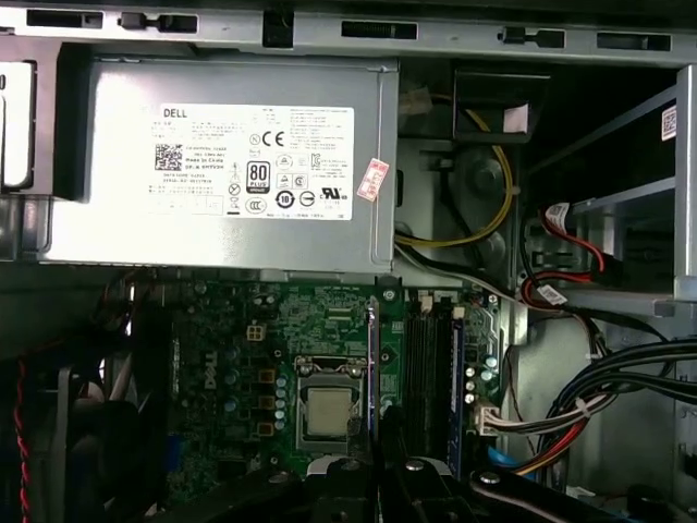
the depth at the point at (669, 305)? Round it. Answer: 0.16 metres
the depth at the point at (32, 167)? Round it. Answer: 0.15 metres
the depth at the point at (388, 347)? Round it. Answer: 0.30 metres
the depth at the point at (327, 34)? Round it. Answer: 0.15 metres
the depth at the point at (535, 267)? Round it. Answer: 0.31 metres
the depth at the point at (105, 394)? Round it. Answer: 0.20 metres
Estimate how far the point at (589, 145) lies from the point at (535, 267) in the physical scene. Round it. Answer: 0.10 metres
